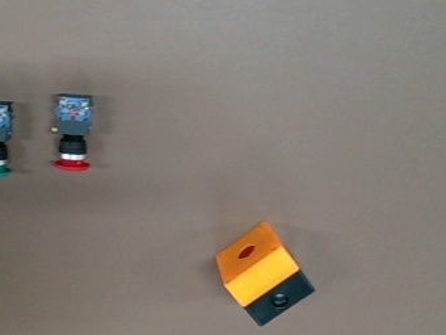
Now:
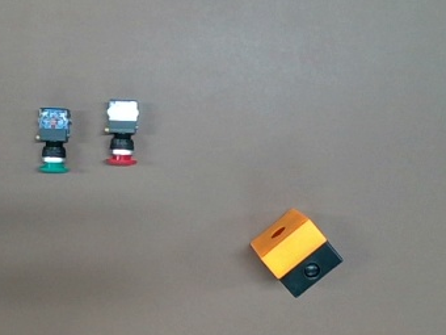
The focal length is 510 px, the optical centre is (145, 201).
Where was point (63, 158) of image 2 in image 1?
[4, 159]
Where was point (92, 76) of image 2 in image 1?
[37, 63]
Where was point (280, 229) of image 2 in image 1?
[248, 247]
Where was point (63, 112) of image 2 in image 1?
[3, 107]
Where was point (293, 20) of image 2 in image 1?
[280, 4]
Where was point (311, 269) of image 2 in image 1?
[279, 298]
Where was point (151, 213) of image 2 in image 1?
[106, 221]
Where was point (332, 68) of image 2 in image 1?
[322, 65]
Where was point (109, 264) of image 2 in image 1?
[59, 273]
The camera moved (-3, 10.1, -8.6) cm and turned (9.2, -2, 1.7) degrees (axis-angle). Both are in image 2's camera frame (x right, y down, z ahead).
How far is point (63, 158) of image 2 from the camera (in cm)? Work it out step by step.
Same point in image 1: (4, 159)
Lens distortion: small
With the camera's turn undone = (4, 159) rotated by (-9.2, 2, -1.7) degrees = (23, 245)
Parallax in y = 245 − 158 = 87 px
Pixels from centre = 245 − 201 = 44 px
Depth = (focal length × move down − pixels from centre × move ahead) / parallax = (510 × 10.1 − 44 × (-8.6)) / 87 = (5151 − (-378.4)) / 87 = 5529.4 / 87 = 63.6 cm
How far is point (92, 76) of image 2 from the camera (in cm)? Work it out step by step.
Same point in image 1: (37, 63)
Lens distortion: small
With the camera's turn undone = (37, 63) rotated by (-9.2, 2, -1.7) degrees = (56, 151)
Parallax in y = 151 − 76 = 75 px
Pixels from centre = 151 − 201 = -50 px
Depth = (focal length × move down − pixels from centre × move ahead) / parallax = (510 × 10.1 − (-50) × (-8.6)) / 75 = (5151 − 430) / 75 = 4721 / 75 = 62.9 cm
